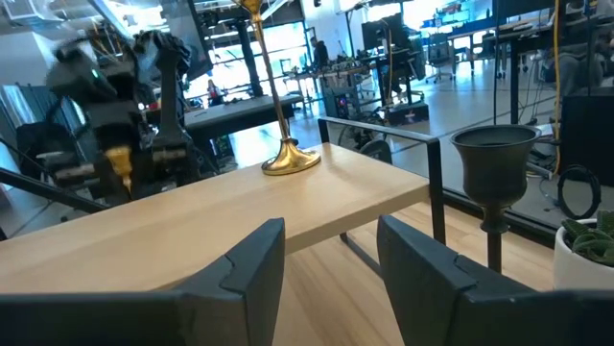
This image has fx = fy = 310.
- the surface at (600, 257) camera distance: 0.221 metres
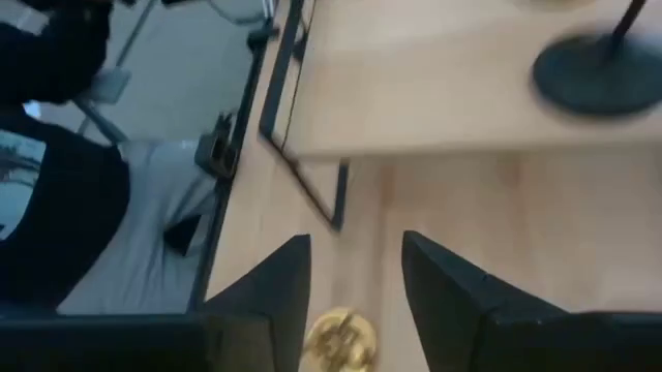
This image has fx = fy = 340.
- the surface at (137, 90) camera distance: 2.070 metres
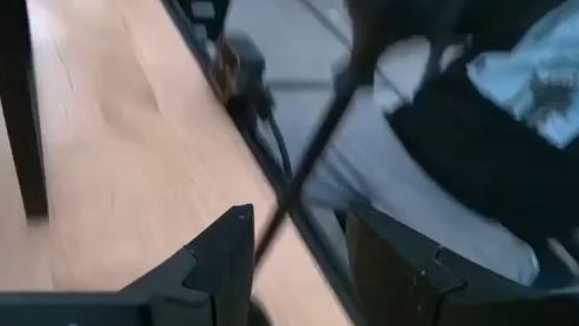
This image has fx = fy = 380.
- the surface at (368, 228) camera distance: 0.089 metres
